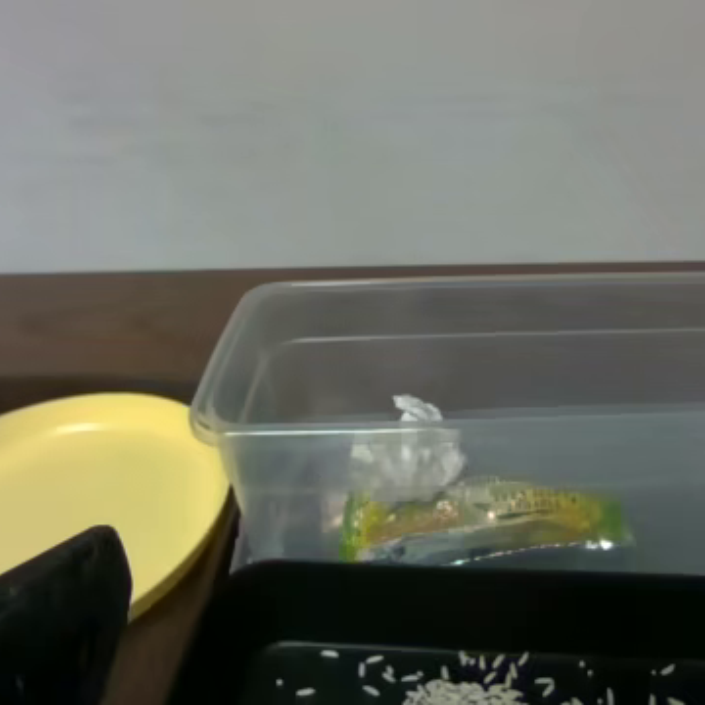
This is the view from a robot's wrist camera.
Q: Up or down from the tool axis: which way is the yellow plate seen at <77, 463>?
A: Down.
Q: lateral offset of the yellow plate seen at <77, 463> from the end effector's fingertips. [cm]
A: 20.5 centimetres to the left.
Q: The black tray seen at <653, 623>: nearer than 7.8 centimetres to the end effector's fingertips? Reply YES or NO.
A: NO
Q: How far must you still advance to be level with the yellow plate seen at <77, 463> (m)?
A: Approximately 0.233 metres.
